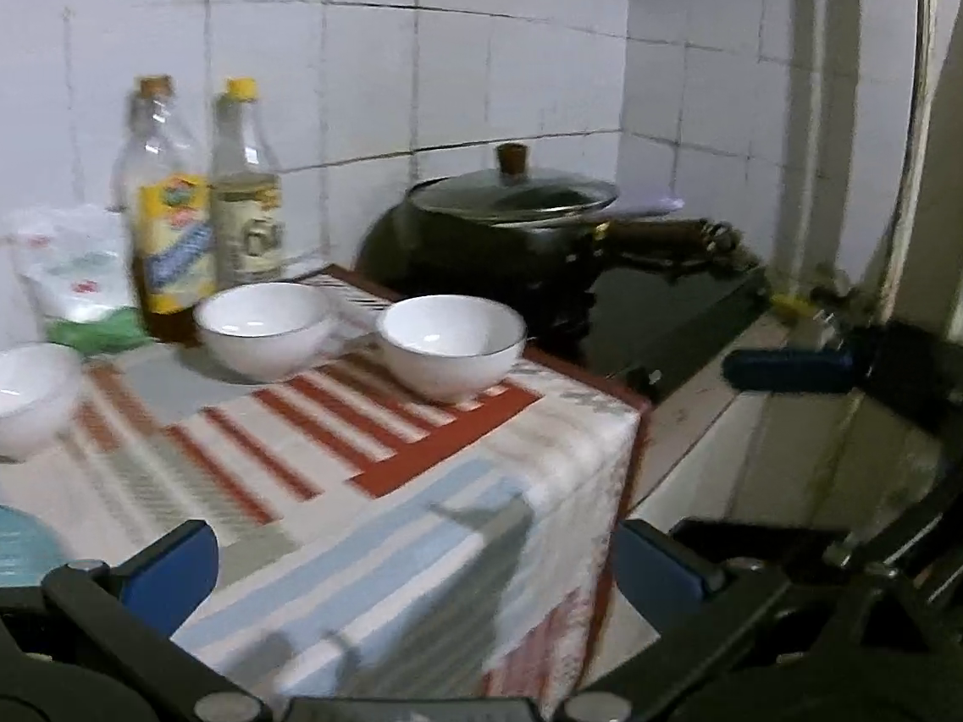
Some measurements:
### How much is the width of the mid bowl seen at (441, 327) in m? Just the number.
0.107

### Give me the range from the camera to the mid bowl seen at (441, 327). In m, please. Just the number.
0.556

